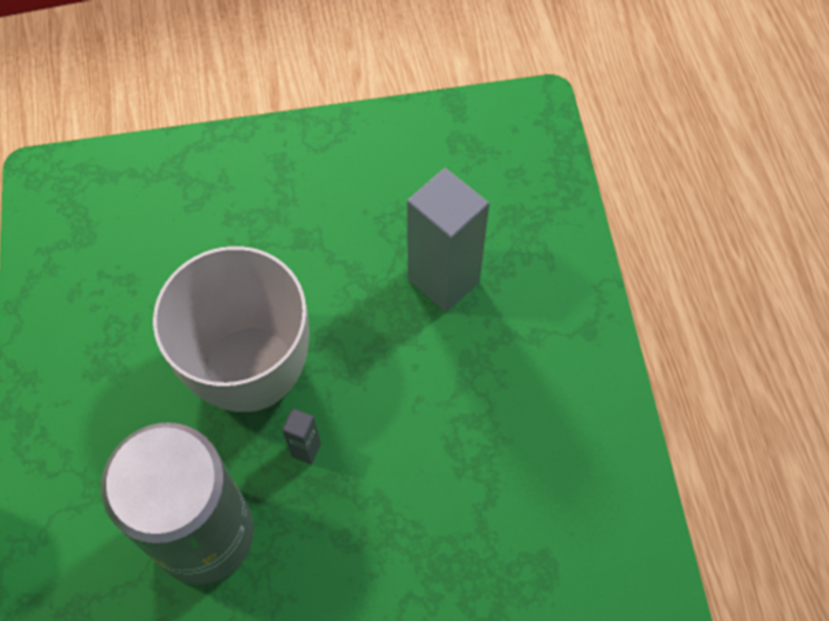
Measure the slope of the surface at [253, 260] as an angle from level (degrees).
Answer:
89°.
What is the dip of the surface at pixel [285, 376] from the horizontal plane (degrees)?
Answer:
86°.
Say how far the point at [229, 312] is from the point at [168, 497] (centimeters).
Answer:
18.6 centimeters.
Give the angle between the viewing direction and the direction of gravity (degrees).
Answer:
26°.
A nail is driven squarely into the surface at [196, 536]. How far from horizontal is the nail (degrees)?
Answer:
1°.
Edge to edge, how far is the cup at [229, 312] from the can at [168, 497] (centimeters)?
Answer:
3.6 centimeters.
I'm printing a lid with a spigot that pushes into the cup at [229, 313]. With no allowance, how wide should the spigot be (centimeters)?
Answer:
8.9 centimeters.
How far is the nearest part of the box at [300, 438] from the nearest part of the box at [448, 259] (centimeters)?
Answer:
12.6 centimeters.
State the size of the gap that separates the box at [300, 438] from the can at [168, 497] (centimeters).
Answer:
4.2 centimeters.
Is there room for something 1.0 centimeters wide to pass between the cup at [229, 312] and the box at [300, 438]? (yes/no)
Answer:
Yes.
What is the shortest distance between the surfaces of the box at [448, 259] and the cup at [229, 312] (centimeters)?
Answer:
8.0 centimeters.
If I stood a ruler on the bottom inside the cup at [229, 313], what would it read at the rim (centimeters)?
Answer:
8.5 centimeters.
